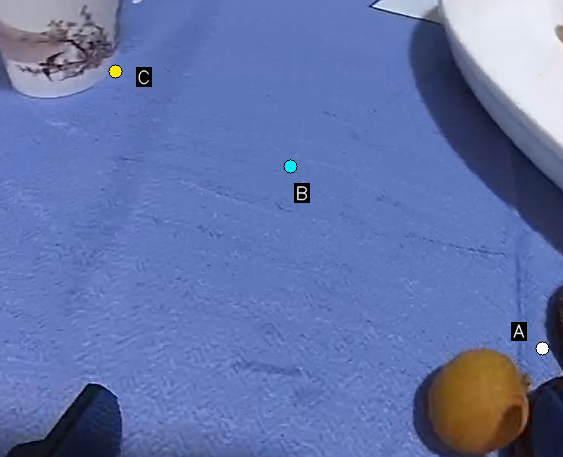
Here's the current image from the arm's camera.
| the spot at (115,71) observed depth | 21.1 centimetres |
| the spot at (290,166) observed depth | 18.6 centimetres |
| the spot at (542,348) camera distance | 15.0 centimetres |
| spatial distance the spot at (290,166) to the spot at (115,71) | 9.3 centimetres |
